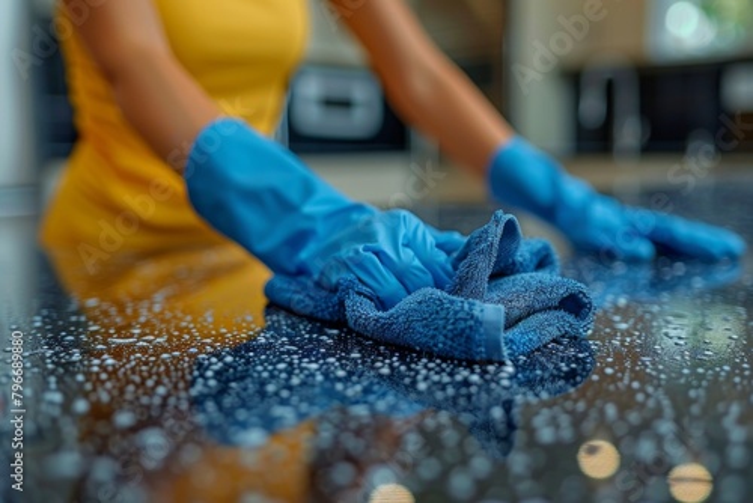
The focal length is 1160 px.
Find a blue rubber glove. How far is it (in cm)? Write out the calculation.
Location: (306, 219)
Opposite edges: (189, 158), (445, 285)
Span in the image = √((445 − 189)² + (285 − 158)²) = 286 px
Real span ≈ 24.3 cm
Depth = focal length × real span / span in the image = 1160 × 24.3 / 286 = 98.6 cm
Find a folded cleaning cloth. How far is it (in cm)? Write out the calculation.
Location: (470, 307)
Opposite edges: (271, 301), (588, 295)
Span in the image = √((588 − 271)² + (301 − 295)²) = 317 px
Real span ≈ 22.4 cm
Depth = focal length × real span / span in the image = 1160 × 22.4 / 317 = 82.0 cm
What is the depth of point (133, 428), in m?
0.68
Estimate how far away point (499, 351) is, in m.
0.77
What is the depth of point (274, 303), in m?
0.96
